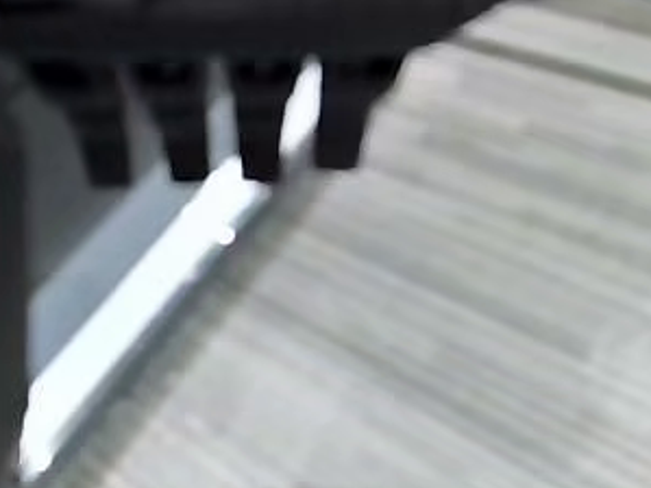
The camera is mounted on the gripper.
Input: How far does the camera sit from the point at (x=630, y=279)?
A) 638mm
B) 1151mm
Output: A
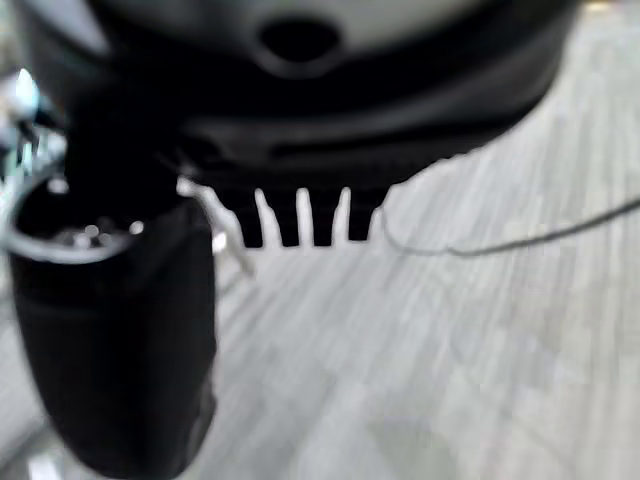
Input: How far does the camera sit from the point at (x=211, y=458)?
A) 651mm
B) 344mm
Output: A
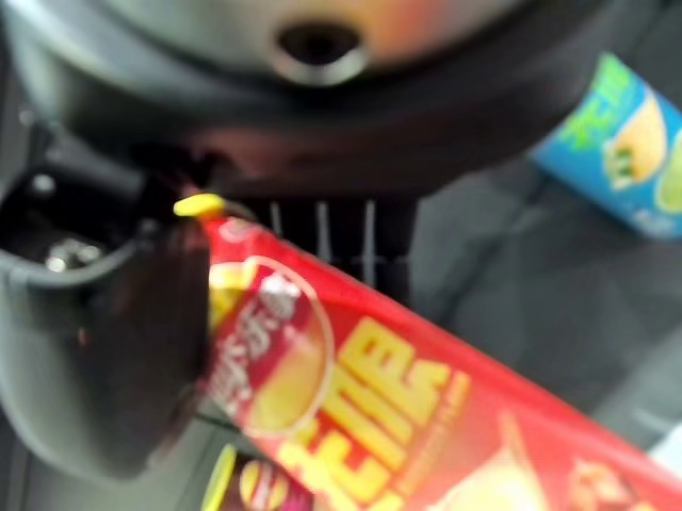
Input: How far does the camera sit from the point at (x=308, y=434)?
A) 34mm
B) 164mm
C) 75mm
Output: C
